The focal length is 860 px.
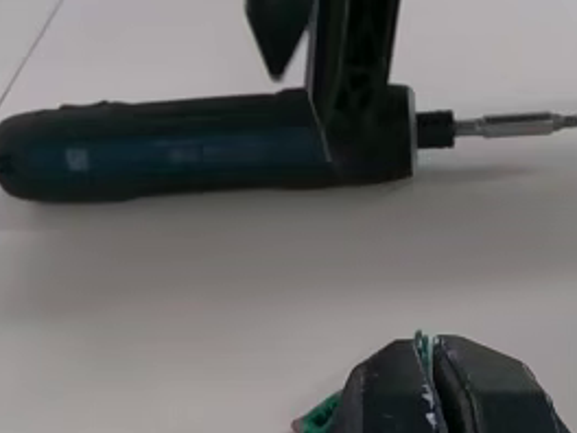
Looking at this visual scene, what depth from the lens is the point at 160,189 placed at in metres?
0.34

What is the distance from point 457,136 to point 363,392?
277 millimetres

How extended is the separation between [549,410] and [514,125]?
282 millimetres

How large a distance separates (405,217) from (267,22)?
0.09 m

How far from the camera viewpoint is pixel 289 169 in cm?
32.3

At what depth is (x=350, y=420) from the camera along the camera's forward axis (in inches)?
2.94

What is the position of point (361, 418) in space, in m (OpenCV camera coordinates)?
(0.006, 0.017, 0.072)

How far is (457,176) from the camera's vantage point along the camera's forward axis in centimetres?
34.2

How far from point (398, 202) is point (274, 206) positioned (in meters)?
0.05

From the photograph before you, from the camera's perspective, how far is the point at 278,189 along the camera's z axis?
0.34m

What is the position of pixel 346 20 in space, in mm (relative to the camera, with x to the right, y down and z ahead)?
(18, -60, 273)

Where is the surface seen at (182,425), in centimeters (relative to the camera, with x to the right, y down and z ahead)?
(-3.3, 6.6, 26.8)

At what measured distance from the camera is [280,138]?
317 mm

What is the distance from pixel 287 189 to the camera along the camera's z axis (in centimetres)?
33.8

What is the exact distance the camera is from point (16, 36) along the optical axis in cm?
49.5

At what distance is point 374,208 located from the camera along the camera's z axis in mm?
333
